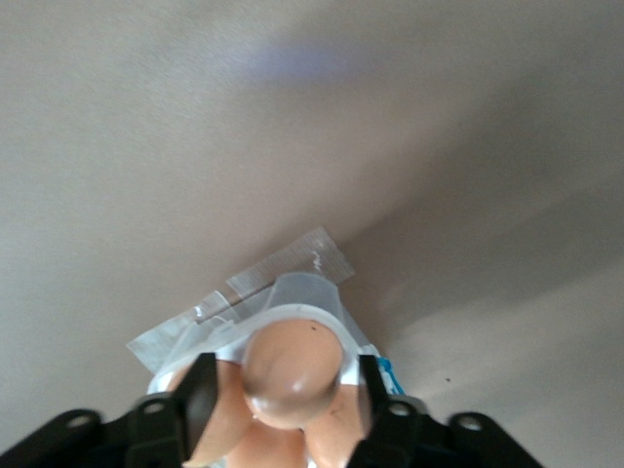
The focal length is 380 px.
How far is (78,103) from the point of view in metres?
0.16

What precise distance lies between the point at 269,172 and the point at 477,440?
4.90 inches

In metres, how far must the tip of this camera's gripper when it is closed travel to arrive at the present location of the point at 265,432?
0.04

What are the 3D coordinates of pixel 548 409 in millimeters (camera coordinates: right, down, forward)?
(137, 102, 219)

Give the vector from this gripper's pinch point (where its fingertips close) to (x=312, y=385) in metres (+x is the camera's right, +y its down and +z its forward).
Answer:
(0.010, -0.001, -0.017)

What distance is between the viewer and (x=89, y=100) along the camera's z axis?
15.8 cm

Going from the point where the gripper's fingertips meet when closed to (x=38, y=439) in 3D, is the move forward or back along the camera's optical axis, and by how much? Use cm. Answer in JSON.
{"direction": "back", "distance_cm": 6.5}

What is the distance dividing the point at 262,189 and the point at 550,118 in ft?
0.41

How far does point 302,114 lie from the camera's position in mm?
157

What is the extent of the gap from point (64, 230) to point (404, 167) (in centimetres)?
16.5

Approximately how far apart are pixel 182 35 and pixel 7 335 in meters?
0.19

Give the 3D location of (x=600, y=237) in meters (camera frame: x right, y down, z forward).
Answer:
(0.133, 0.001, 0.174)

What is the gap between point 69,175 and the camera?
0.563 feet

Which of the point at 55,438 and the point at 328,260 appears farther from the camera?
the point at 328,260

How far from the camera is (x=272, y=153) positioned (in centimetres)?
16.4

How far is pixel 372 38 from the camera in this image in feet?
0.47

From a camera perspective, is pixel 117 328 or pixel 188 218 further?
pixel 117 328

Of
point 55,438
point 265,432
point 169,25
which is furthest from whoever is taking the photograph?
point 265,432

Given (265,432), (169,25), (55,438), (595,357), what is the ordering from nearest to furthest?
(55,438) → (169,25) → (265,432) → (595,357)

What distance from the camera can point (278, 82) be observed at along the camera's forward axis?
15.2 cm

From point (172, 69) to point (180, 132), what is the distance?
2.5 centimetres

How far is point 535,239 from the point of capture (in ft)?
0.58

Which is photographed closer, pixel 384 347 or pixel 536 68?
pixel 536 68

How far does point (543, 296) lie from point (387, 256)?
0.272 ft

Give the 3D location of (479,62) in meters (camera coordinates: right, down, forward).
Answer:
(0.065, -0.068, 0.147)

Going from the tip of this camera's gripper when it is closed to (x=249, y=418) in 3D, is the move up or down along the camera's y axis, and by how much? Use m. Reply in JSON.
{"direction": "down", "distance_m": 0.023}

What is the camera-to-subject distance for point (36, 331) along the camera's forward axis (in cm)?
20.9
